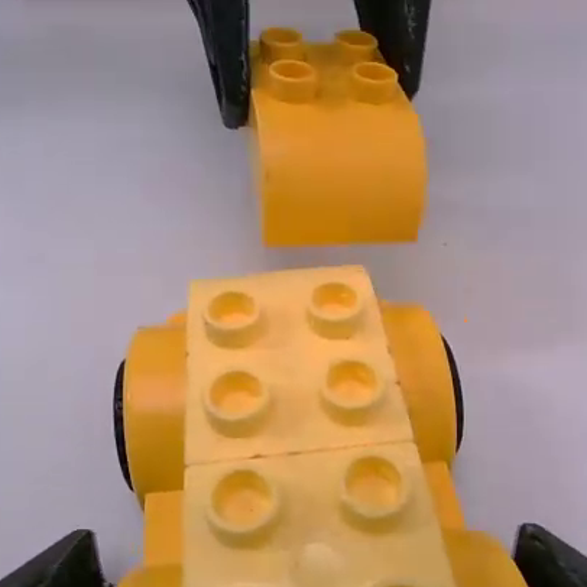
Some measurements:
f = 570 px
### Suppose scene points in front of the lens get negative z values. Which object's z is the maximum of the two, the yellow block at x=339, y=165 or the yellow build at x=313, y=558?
The yellow build.

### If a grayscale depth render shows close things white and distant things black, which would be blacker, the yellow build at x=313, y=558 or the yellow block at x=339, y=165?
The yellow block.

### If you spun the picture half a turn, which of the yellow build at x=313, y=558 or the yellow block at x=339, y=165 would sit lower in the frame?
The yellow block.

